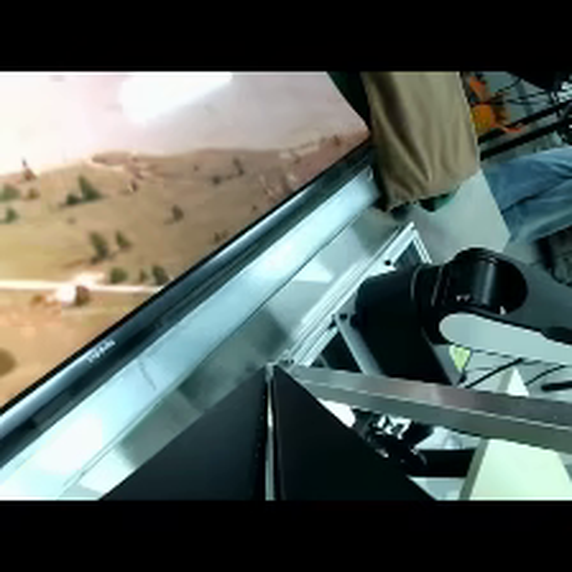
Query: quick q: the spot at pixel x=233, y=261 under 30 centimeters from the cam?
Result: No.
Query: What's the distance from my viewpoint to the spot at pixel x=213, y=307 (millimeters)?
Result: 546
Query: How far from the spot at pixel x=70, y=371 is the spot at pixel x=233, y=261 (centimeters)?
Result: 20.7
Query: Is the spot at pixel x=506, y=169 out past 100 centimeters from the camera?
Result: Yes.
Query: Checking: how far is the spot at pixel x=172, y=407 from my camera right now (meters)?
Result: 0.491
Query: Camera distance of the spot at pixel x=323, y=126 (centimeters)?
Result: 76.0
